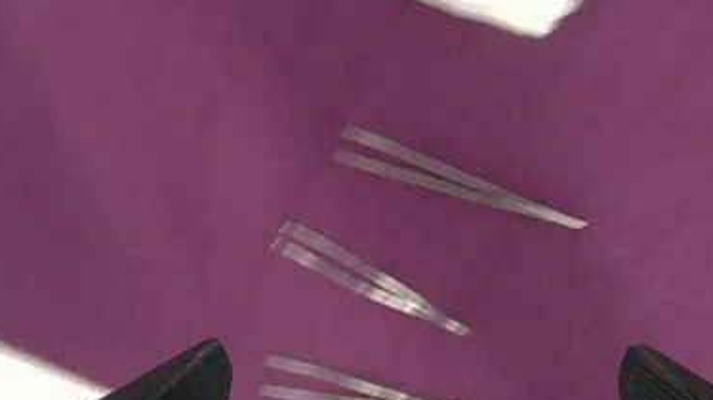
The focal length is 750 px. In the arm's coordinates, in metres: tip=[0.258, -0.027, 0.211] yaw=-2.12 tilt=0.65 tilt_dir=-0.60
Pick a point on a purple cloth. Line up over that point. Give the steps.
Purple cloth: pixel (79, 88)
Spot straight below the gripper: (410, 217)
Offset right in the picture ≈ -0.145 m
Offset up in the picture ≈ 0.058 m
Picture right, in the arm's axes = (cos(yaw), sin(yaw)) = (cos(-2.12), sin(-2.12)) = (-0.522, -0.853)
Picture up, in the arm's axes = (-sin(yaw), cos(yaw)) = (0.853, -0.522)
Move = offset right · picture right + offset up · picture up = -0.145 · (-0.522, -0.853) + 0.058 · (0.853, -0.522) = (0.125, 0.093) m
Target = tip + move = (0.258, -0.027) + (0.125, 0.093) = (0.383, 0.066) m
Length of the move = √(0.125² + 0.093²) = 0.156 m
Lined up already (within 0.02 m)? 0.156 ≥ 0.02, so no
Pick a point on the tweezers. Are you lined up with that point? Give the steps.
Tweezers: pixel (435, 174)
Spot straight below the gripper: (410, 217)
Offset right in the picture ≈ 0.011 m
Offset up in the picture ≈ 0.020 m
Picture right, in the arm's axes = (cos(yaw), sin(yaw)) = (cos(-2.12), sin(-2.12)) = (-0.522, -0.853)
Picture up, in the arm's axes = (-sin(yaw), cos(yaw)) = (0.853, -0.522)
Move = offset right · picture right + offset up · picture up = 0.011 · (-0.522, -0.853) + 0.020 · (0.853, -0.522) = (0.011, -0.020) m
Target = tip + move = (0.258, -0.027) + (0.011, -0.020) = (0.269, -0.047) m
Length of the move = √(0.011² + (-0.020)²) = 0.023 m
Lined up (within 0.02 m)? 0.023 ≥ 0.02, so no
